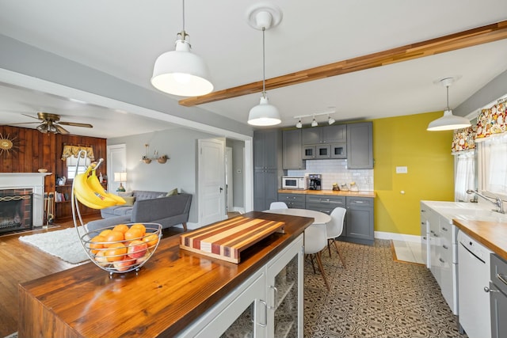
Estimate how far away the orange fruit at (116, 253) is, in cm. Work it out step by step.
Opposite edges: (104, 252), (126, 252)
Real size ≈ 8.2 cm
Size in the image = 126 − 104 = 22 px
Focal length ≈ 220 px
Distance from the camera = focal length × real size ÷ size in the image = 220 × 8.2 ÷ 22 = 82.0 cm
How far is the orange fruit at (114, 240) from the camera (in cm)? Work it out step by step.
Opposite edges: (105, 239), (124, 239)
Real size ≈ 7.3 cm
Size in the image = 124 − 105 = 19 px
Distance from the camera = focal length × real size ÷ size in the image = 220 × 7.3 ÷ 19 = 84.5 cm
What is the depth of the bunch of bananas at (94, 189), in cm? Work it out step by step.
Opposite edges: (88, 166), (123, 205)
Real size ≈ 21.9 cm
Size in the image = √((123 − 88)² + (205 − 166)²) = 52 px
Distance from the camera = focal length × real size ÷ size in the image = 220 × 21.9 ÷ 52 = 92.7 cm
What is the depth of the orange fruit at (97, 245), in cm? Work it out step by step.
Opposite edges: (96, 235), (96, 253)
Real size ≈ 6.8 cm
Size in the image = 253 − 235 = 18 px
Distance from the camera = focal length × real size ÷ size in the image = 220 × 6.8 ÷ 18 = 83.1 cm
